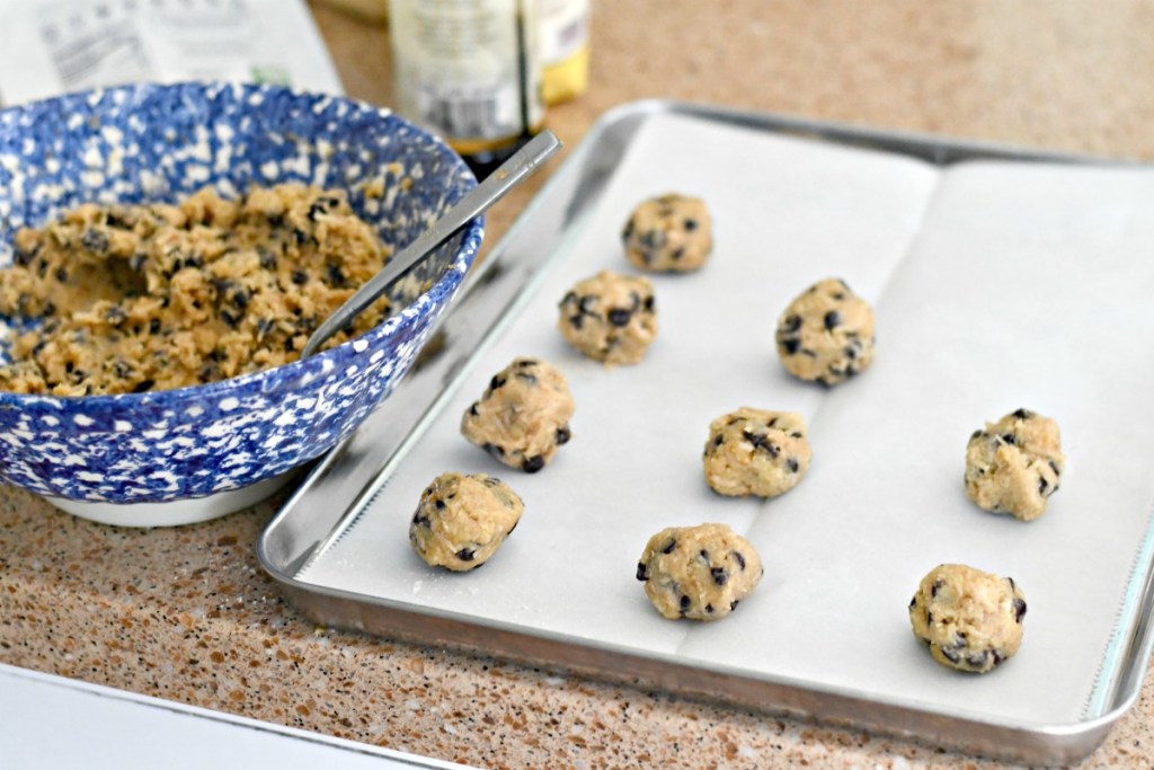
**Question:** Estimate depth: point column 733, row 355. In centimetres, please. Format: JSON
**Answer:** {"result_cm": 83.8}

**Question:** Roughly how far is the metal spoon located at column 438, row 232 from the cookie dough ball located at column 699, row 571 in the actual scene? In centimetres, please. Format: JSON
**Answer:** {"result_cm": 14.9}

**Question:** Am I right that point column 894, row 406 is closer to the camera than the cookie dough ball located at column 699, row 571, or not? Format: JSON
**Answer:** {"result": false}

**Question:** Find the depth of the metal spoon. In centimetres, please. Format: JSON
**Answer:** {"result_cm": 72.7}

